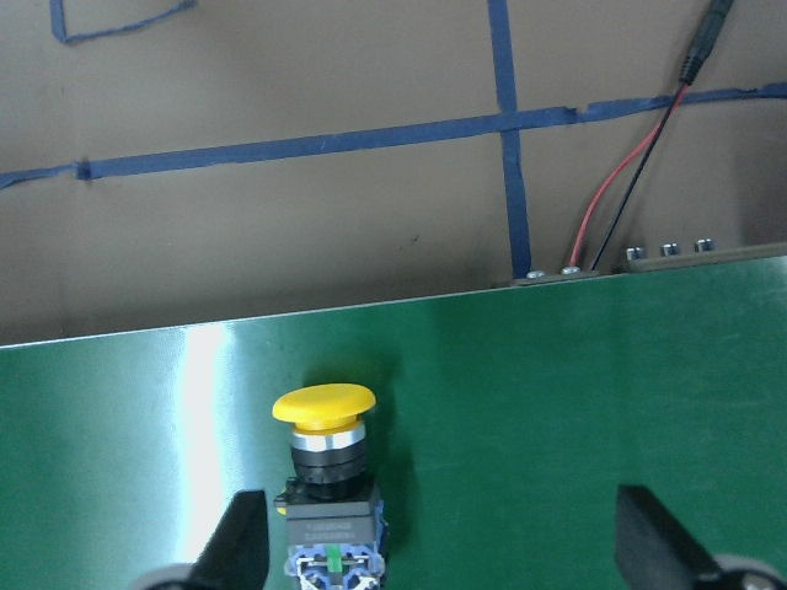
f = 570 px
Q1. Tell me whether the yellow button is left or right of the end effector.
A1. Looks like left.

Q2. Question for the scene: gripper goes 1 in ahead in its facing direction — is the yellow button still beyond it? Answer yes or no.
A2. yes

